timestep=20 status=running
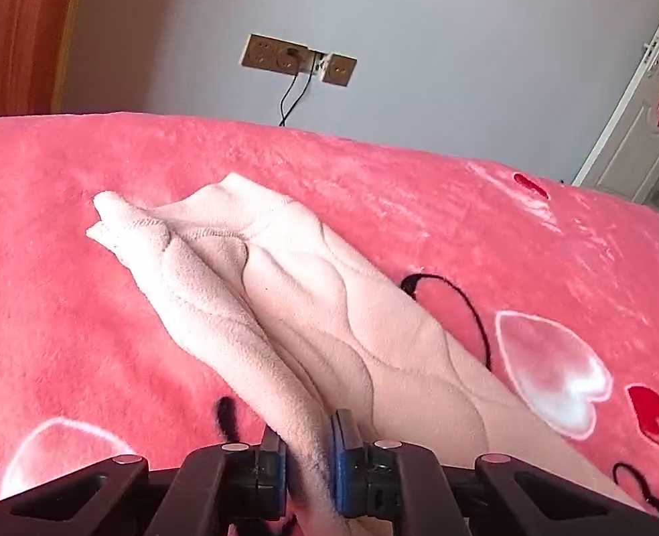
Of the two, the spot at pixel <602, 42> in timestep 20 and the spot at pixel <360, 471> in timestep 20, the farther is the spot at pixel <602, 42> in timestep 20.
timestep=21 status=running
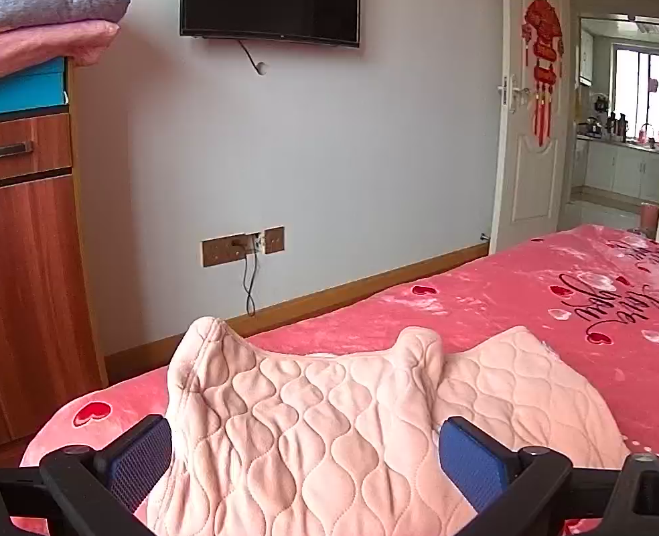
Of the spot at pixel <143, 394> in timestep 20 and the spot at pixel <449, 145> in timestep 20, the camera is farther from the spot at pixel <449, 145> in timestep 20.
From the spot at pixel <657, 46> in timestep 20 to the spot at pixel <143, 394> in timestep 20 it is 2.31 m.
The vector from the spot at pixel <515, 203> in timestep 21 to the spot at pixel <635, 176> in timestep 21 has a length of 3.22 m.
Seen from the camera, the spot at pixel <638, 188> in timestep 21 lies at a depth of 4.65 m.
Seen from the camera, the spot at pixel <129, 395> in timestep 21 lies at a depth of 0.53 m.
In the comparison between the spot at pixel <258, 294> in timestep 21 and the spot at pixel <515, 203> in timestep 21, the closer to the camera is the spot at pixel <258, 294> in timestep 21.
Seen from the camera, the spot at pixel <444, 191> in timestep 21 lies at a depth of 2.22 m.
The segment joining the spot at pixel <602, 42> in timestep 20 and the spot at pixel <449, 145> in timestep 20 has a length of 0.80 m.
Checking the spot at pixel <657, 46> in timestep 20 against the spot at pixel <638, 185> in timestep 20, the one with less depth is the spot at pixel <657, 46> in timestep 20.
